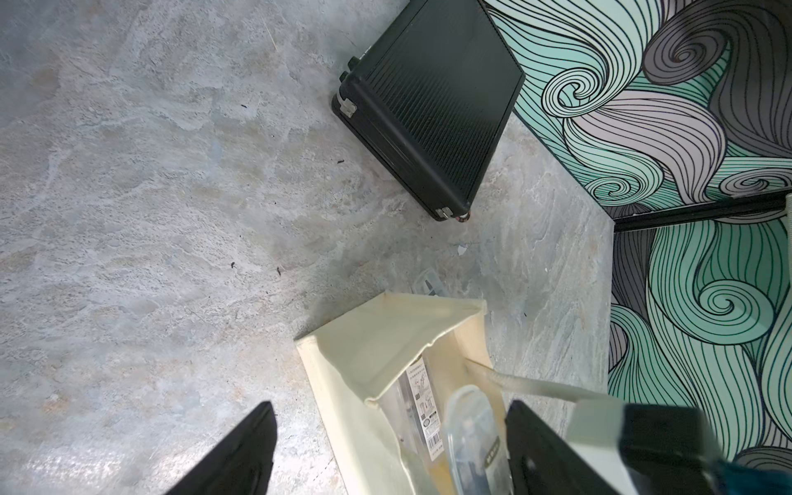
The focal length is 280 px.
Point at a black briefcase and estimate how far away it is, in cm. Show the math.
Location: (425, 98)
Endpoints: (384, 33), (494, 149)
Size in pixels = √((494 - 384)² + (149 - 33)²) = 160 px
Real size ≈ 20.4 cm
Depth = focal length × real size / size in pixels = 280 × 20.4 / 160 = 35.7 cm
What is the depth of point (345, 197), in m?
0.340
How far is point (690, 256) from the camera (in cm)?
70.6
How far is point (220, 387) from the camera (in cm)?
25.3
